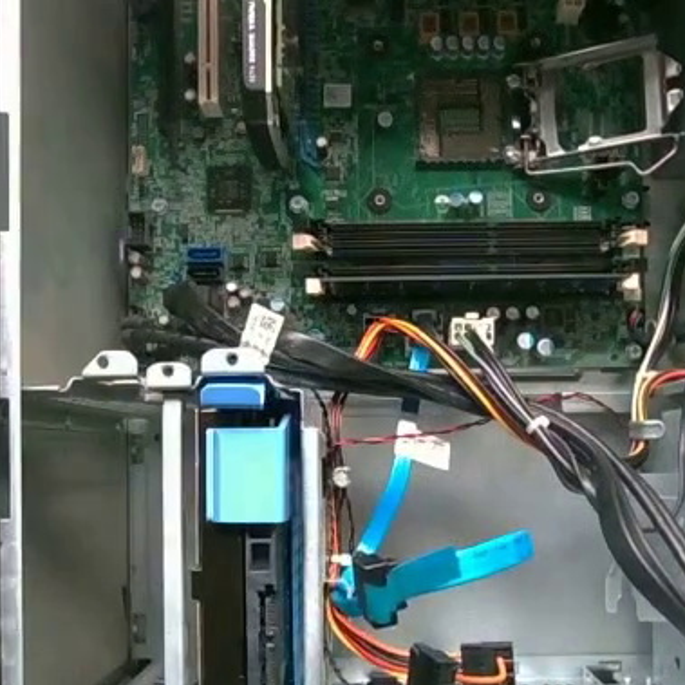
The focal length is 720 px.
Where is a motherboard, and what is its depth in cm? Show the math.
Location: (331, 172)
Opposite edges: (131, 186), (644, 186)
Size in the image = 644 - 131 = 513 px
True size ≈ 24.3 cm
Distance from the camera = focal length · true size / size in the image = 720 · 24.3 / 513 = 34.1 cm
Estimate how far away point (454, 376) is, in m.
0.29
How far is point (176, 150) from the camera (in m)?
0.34
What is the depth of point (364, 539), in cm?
28.8
